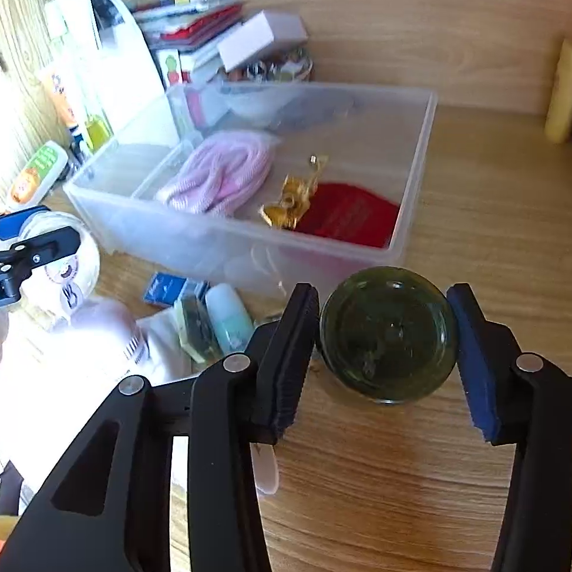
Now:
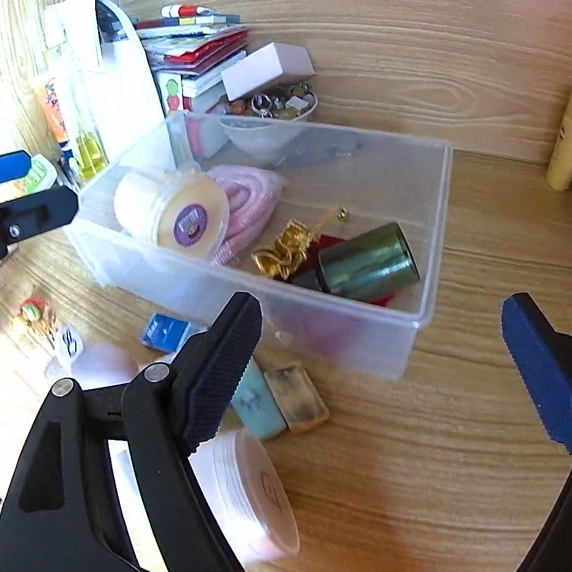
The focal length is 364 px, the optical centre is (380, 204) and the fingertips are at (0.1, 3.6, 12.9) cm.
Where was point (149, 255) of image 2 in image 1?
[154, 219]
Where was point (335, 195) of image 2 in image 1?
[331, 152]
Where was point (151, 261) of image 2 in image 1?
[156, 224]
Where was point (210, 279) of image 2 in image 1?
[212, 235]
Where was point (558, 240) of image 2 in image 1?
[555, 189]
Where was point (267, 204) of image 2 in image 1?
[263, 163]
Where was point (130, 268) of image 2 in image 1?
[134, 234]
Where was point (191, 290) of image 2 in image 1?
[192, 249]
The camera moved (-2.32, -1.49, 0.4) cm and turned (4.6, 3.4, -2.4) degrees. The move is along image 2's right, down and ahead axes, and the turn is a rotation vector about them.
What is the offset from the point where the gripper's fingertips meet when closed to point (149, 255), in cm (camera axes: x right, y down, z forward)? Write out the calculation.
In image 1: (154, 219)
Lens distortion: too large to triangulate
Depth by eye ~ 17.1 cm
Right of the camera ~ -12.8 cm
Down from the camera ~ 2.8 cm
From the fingertips = (right, down, depth) - fingertips = (-12.8, 2.8, 17.1) - (0.1, 3.6, 12.9) = (-12.9, -0.8, 4.2) cm
Between the fingers? no
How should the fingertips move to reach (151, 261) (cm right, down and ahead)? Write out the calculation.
In image 1: (156, 224)
Lens distortion: too large to triangulate
Depth by eye ~ 17.5 cm
Right of the camera ~ -12.9 cm
Down from the camera ~ 3.2 cm
From the fingertips = (right, down, depth) - fingertips = (-12.9, 3.2, 17.5) - (0.1, 3.6, 12.9) = (-13.0, -0.4, 4.6) cm
Between the fingers? no
